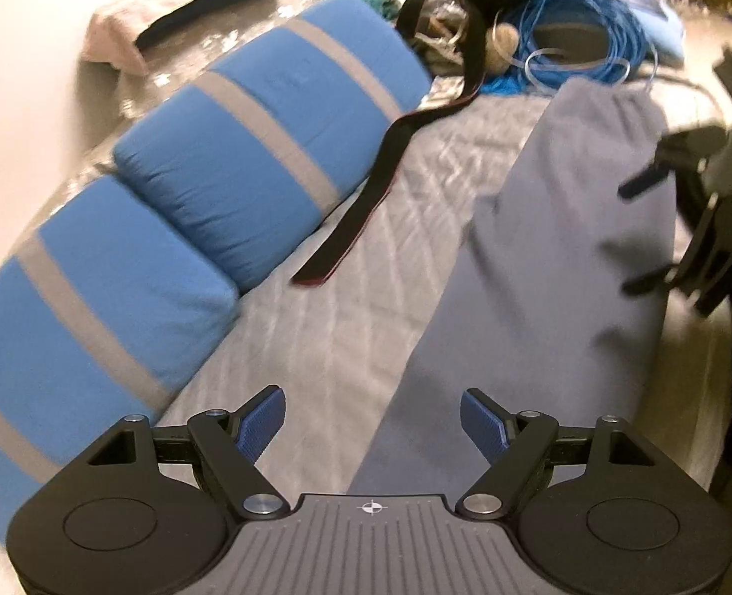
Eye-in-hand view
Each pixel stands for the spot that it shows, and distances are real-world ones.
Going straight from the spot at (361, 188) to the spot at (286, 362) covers 343 mm.
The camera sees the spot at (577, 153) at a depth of 381 mm.
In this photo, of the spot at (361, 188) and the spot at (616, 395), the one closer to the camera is the spot at (616, 395).
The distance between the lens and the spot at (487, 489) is 61 mm.
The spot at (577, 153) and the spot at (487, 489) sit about 453 mm from each other.
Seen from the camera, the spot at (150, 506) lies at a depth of 51 mm.
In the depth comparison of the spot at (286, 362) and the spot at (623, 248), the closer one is the spot at (623, 248).
